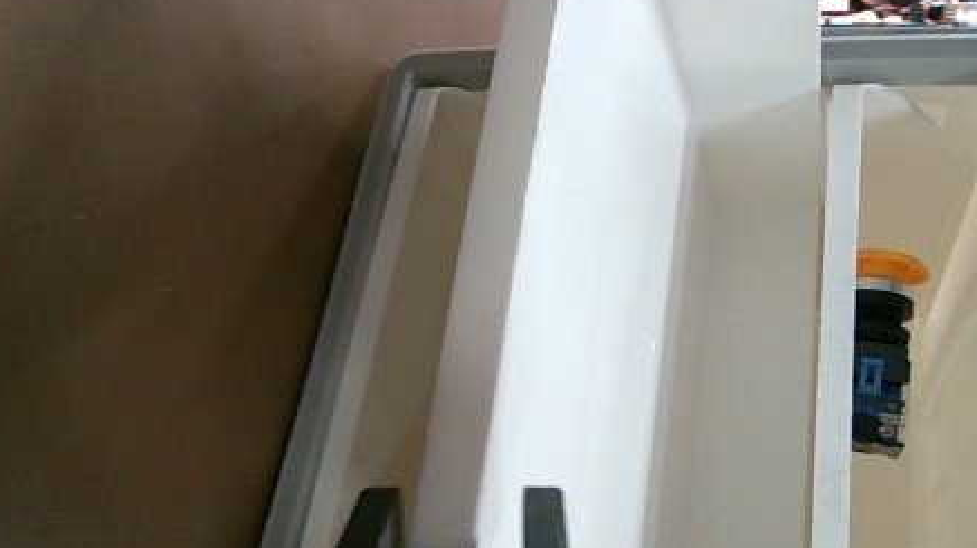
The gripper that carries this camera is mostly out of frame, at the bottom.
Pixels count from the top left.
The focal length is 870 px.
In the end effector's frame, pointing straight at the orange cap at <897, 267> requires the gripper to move up.
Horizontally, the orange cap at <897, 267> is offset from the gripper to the right.
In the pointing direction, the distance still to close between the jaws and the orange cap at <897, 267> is 189mm.
